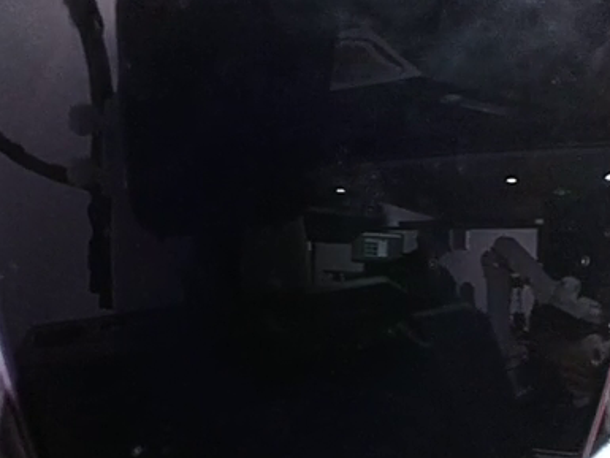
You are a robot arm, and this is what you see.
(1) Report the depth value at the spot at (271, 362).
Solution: 56 mm
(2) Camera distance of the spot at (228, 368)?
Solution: 57 mm
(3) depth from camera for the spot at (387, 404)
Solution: 58 mm
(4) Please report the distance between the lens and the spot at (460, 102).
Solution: 48 mm
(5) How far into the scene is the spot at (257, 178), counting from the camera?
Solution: 50 mm
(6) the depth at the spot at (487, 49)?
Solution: 46 mm
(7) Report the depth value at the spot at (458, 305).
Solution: 54 mm
